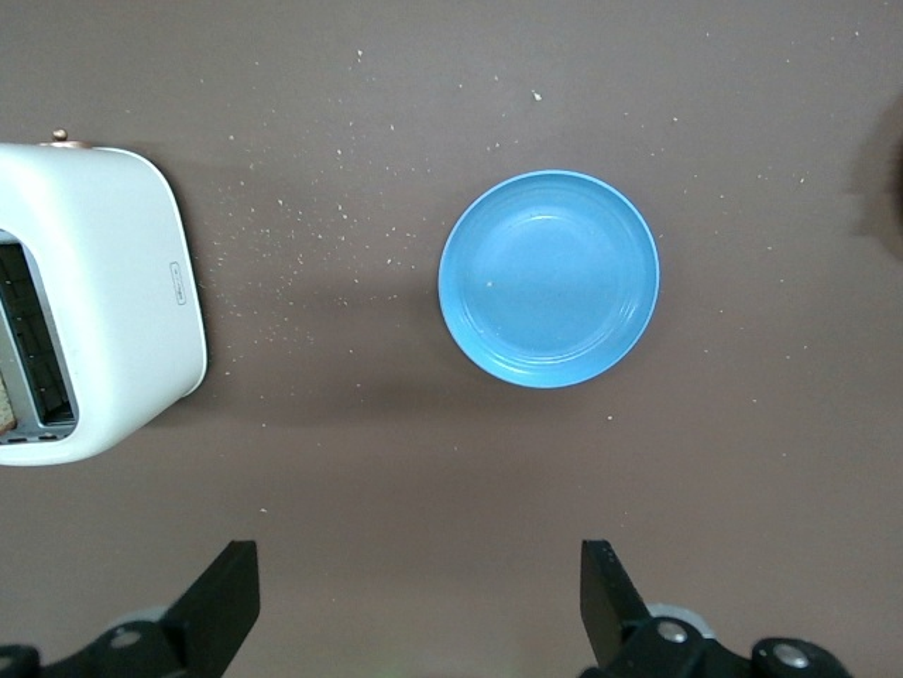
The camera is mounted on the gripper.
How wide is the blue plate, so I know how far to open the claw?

0.199 m.

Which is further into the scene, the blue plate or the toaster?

The blue plate.

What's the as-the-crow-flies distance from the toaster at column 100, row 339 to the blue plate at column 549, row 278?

0.361 m.

